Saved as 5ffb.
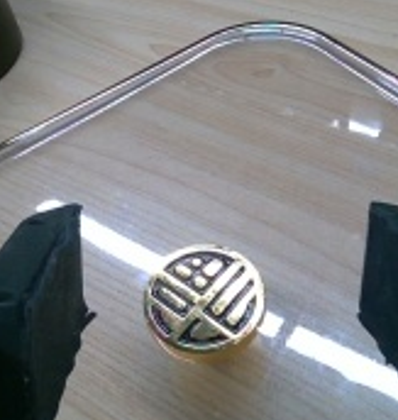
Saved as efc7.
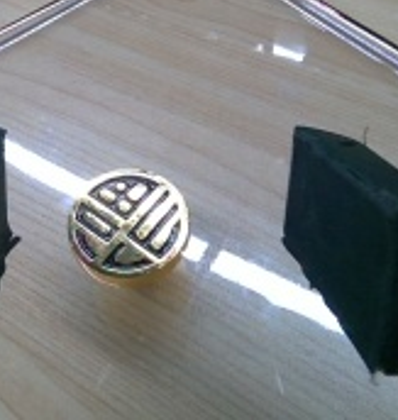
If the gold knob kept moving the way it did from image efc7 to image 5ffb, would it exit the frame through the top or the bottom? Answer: The bottom
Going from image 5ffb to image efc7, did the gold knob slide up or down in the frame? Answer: Up
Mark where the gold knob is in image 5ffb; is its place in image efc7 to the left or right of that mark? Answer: Left
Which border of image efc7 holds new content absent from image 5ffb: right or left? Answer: Right
